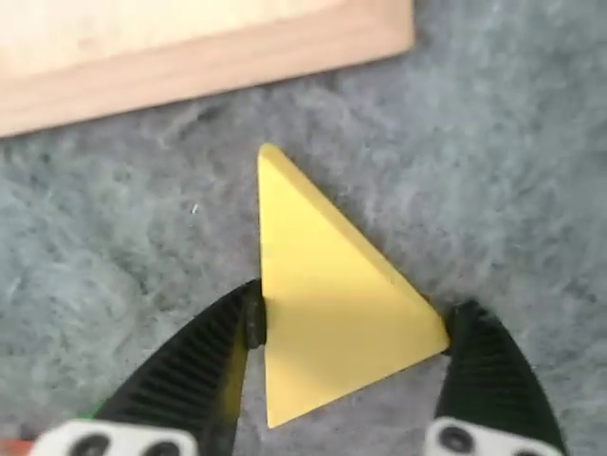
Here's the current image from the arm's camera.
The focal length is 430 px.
Give the depth of the spot at pixel (392, 86) relative to the camera. Use centimetres.
10.1 cm.

Does the camera see the spot at pixel (586, 75) from a shorter distance than the spot at pixel (360, 356)? Write 1 for yes and 0 for no.
1

i need the depth for the smooth yellow triangle at (322, 304)
Use centimetres.
It's 11.9 cm away.

i need the depth for the spot at pixel (315, 253)
Use centimetres.
Roughly 11.2 cm from the viewpoint.

How far is the spot at pixel (315, 253) located from the smooth yellow triangle at (322, 304)? Use centimetres.
Best guess: 1.6 cm.

need distance the spot at pixel (598, 181) to the spot at pixel (392, 86)
Use centimetres.
They're about 6.0 cm apart.

